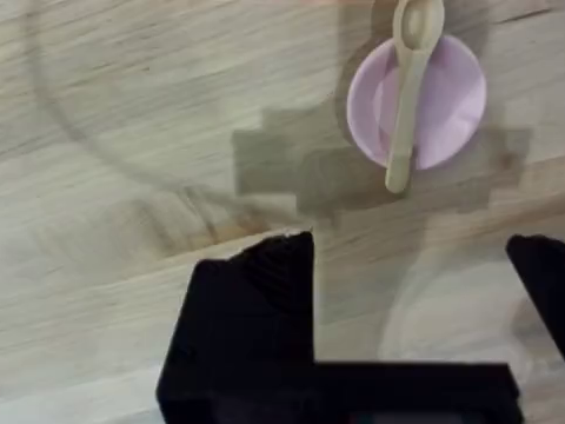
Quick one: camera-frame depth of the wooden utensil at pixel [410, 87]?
226 millimeters
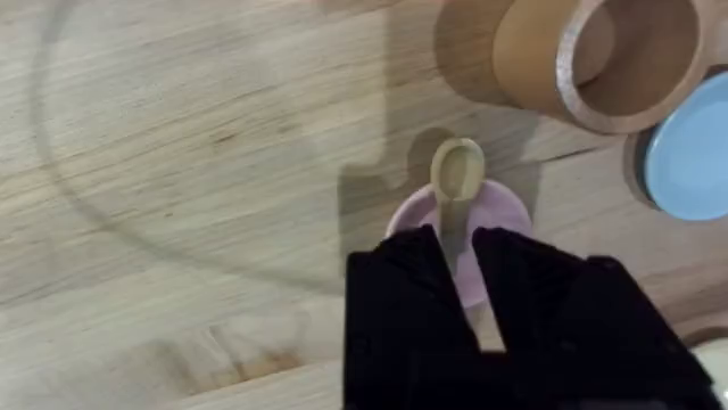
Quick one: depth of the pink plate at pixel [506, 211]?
216 millimeters
